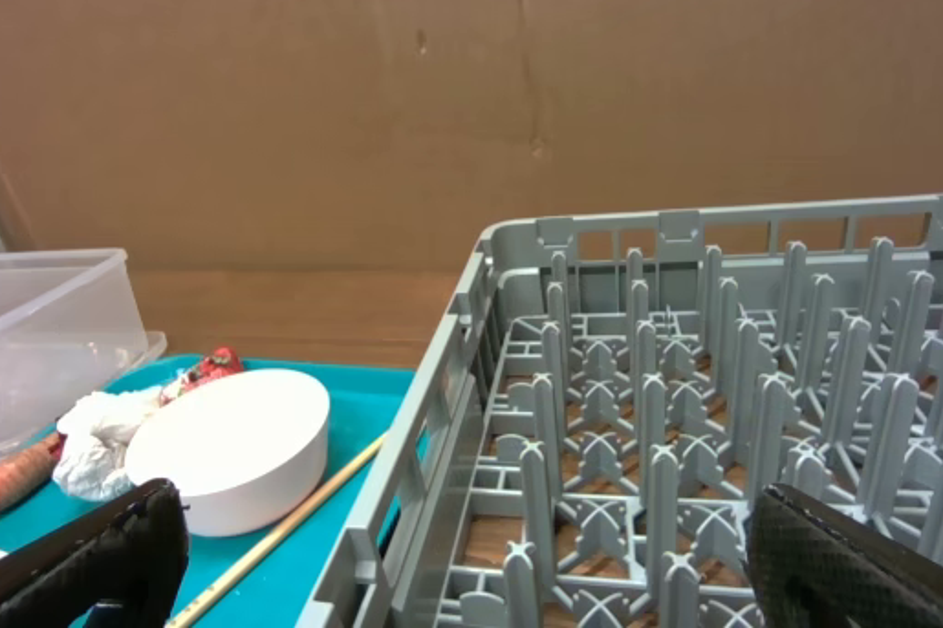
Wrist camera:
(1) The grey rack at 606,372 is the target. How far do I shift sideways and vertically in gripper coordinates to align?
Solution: The sideways and vertical offset from the gripper's axis to the grey rack at 606,372 is 9.7cm right and 15.1cm down.
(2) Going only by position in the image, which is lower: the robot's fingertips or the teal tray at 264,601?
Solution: In the image, the teal tray at 264,601 appears lower than the robot's fingertips.
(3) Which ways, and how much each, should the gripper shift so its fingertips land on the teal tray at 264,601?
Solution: The move is 10.3cm left, 19.4cm down and 13.5cm forward.
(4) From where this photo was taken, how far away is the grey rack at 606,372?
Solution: Somewhere near 41.7cm.
